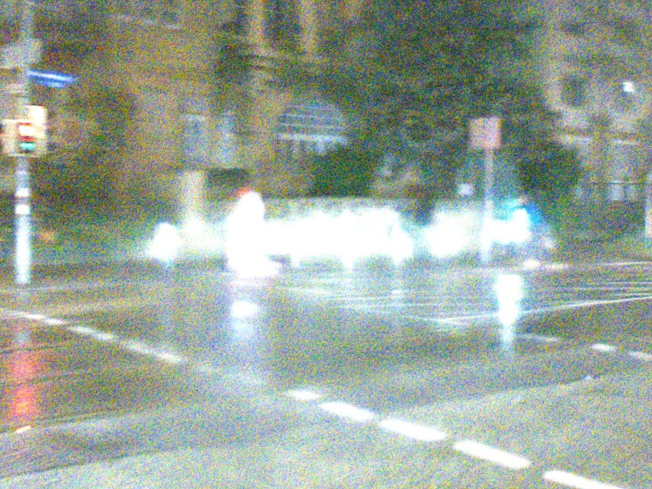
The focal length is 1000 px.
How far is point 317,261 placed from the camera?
22147 mm

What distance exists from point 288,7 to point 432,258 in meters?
10.9

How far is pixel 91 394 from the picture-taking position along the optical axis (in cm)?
747

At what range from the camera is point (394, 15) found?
28.5 metres

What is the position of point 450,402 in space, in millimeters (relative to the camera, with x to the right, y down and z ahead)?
(915, 1107, 7391)

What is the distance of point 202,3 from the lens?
3032 cm

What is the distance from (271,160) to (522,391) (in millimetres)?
22094

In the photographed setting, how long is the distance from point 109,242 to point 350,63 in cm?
1187

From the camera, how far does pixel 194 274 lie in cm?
1983

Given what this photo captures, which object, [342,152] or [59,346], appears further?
[342,152]

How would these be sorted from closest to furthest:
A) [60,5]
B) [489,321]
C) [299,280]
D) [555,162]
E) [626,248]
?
1. [489,321]
2. [299,280]
3. [60,5]
4. [626,248]
5. [555,162]

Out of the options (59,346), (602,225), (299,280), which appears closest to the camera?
(59,346)

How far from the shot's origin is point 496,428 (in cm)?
684

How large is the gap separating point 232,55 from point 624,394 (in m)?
23.7

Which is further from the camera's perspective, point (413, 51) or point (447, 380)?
point (413, 51)

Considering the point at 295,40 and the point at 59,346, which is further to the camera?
the point at 295,40

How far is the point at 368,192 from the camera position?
100 ft

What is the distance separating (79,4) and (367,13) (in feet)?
30.6

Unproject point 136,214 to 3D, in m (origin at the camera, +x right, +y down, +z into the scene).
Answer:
(-4.33, -0.66, 22.88)

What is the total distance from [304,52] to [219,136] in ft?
11.8

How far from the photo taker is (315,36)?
30717 millimetres

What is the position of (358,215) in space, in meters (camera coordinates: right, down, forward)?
(0.87, -0.76, 26.68)

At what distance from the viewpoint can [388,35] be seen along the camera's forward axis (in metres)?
28.4
